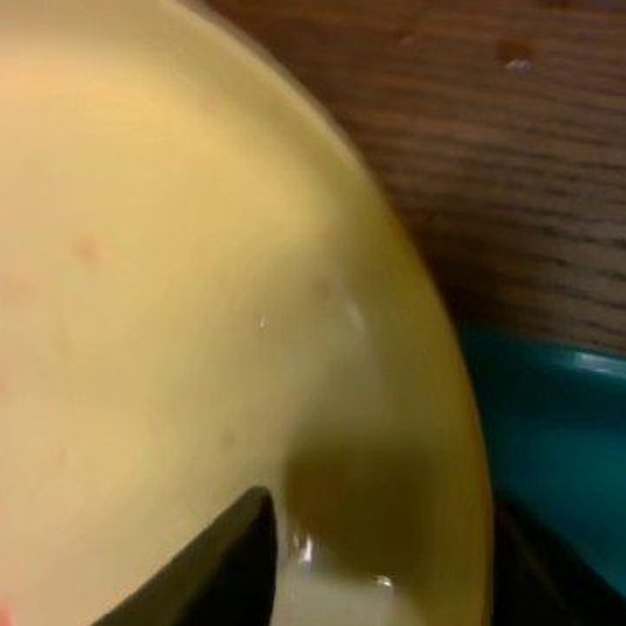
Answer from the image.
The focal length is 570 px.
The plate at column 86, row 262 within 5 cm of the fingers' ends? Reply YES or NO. NO
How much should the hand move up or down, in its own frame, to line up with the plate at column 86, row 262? up 3.6 cm
